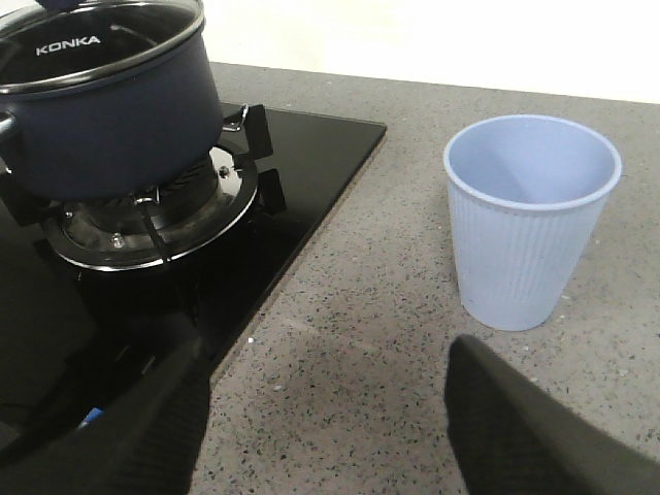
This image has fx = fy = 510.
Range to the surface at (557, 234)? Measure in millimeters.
231 millimeters
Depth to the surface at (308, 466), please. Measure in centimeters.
25.8 centimeters
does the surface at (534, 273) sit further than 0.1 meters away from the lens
yes
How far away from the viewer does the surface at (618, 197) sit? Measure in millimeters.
383 millimeters
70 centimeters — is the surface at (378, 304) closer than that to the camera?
yes
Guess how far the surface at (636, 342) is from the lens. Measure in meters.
0.289 meters
